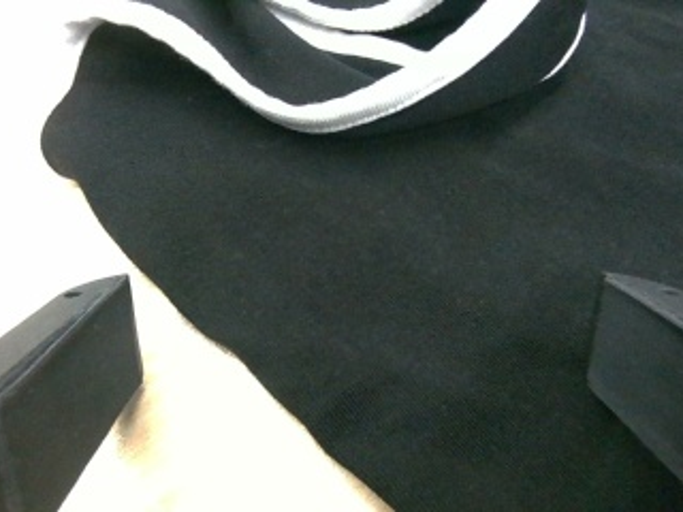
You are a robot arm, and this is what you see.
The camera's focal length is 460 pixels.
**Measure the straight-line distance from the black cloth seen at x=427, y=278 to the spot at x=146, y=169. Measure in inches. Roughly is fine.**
Approximately 3 inches.

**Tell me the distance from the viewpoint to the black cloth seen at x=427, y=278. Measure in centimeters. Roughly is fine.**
The depth is 9 centimeters.

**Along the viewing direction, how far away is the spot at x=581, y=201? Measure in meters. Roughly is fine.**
Estimated at 0.11 meters.

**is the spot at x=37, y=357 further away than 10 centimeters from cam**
No.

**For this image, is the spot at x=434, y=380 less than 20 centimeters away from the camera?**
Yes.

